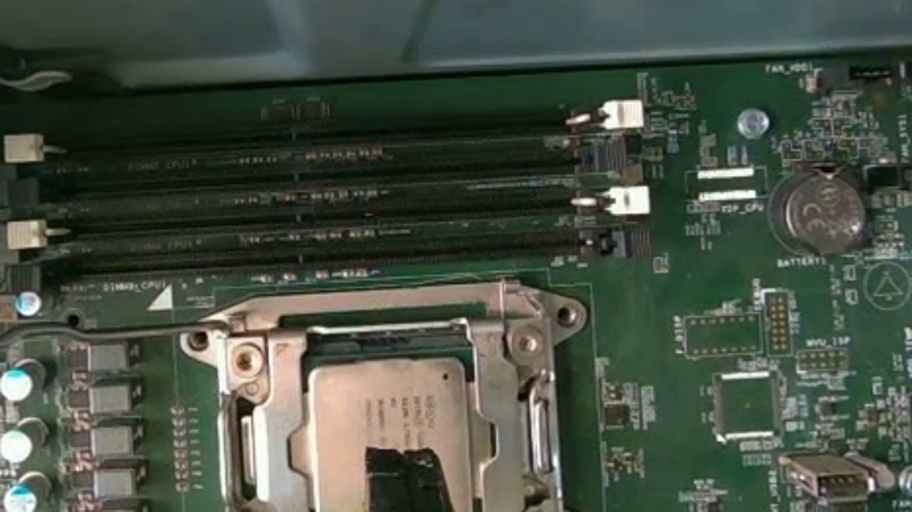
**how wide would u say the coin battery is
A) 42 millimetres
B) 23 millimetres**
B)

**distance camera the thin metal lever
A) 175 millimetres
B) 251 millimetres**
A)

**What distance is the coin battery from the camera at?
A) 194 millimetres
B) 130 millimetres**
A)

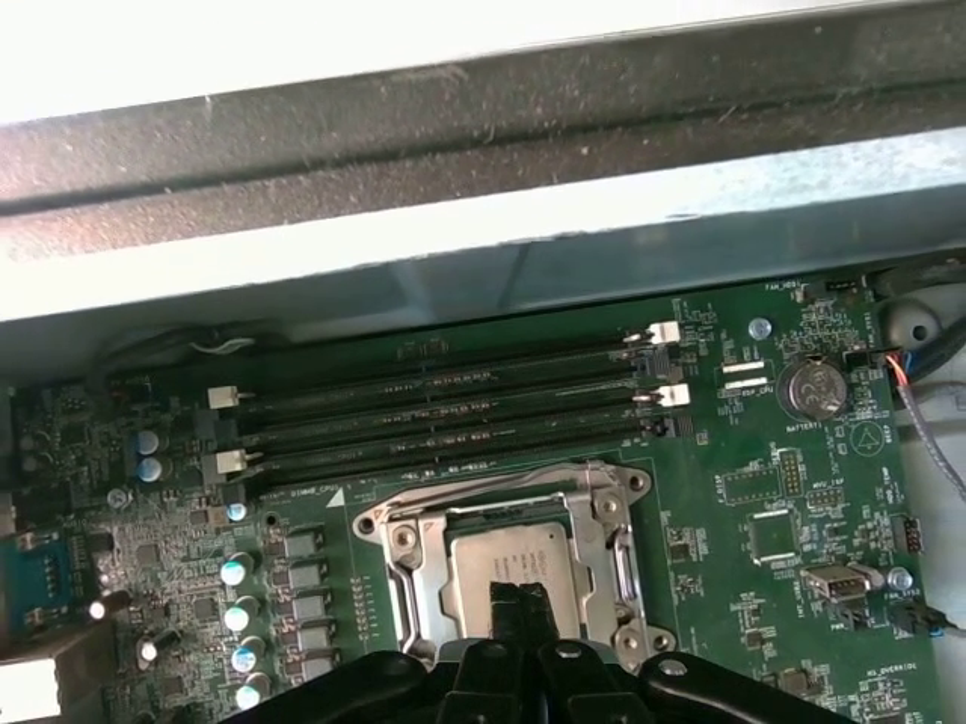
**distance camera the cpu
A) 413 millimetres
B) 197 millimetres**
B)

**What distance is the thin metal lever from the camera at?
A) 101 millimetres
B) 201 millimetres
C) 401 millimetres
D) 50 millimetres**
B)

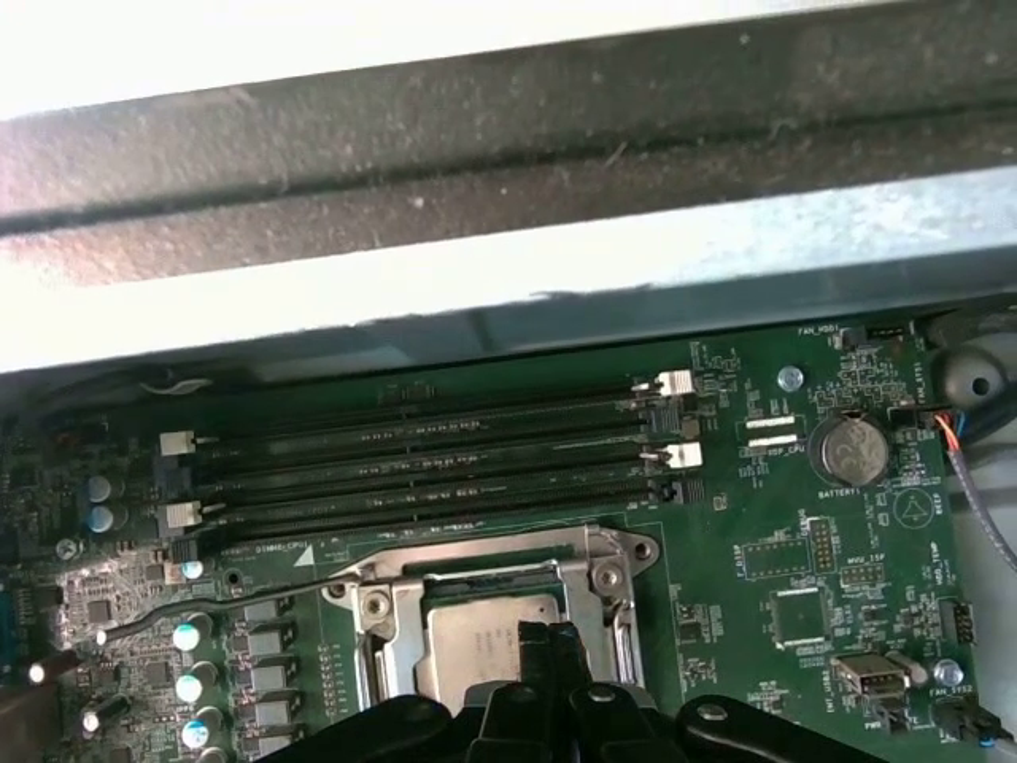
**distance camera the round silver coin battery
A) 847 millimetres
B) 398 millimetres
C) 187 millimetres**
C)

